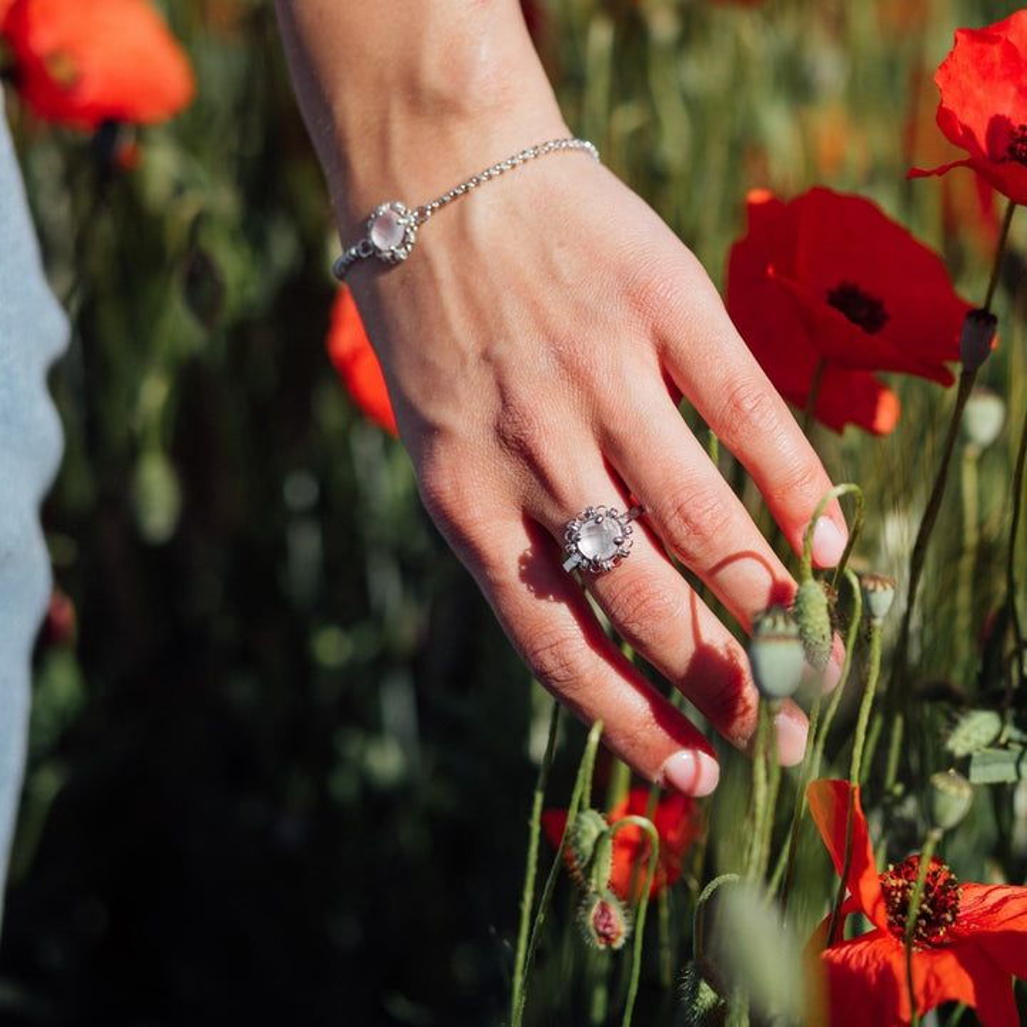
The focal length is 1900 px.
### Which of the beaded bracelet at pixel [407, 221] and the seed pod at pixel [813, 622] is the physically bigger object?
the beaded bracelet

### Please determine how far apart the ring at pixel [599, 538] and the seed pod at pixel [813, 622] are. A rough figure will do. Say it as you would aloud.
six centimetres

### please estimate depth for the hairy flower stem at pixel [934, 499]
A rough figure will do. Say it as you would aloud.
forty-four centimetres

